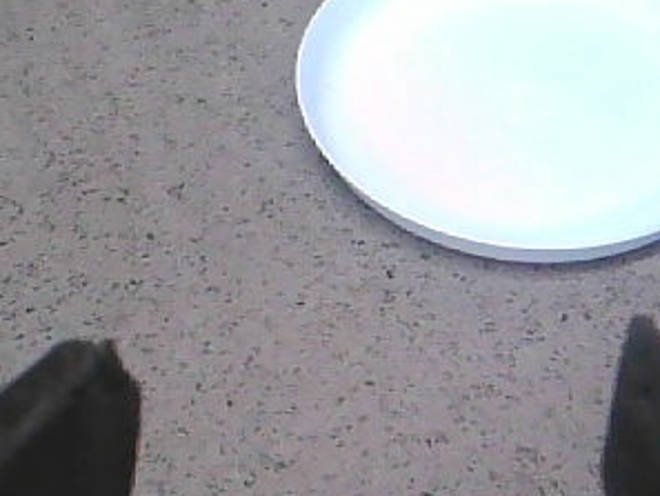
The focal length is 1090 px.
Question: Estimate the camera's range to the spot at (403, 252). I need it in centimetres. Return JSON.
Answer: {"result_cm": 38.7}

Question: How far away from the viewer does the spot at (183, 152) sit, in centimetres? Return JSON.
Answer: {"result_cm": 42.5}

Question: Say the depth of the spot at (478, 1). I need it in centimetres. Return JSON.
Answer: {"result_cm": 46.5}

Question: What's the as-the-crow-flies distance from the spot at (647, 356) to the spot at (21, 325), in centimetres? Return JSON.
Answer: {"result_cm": 30.3}

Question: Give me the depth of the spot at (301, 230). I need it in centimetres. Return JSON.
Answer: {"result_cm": 39.7}

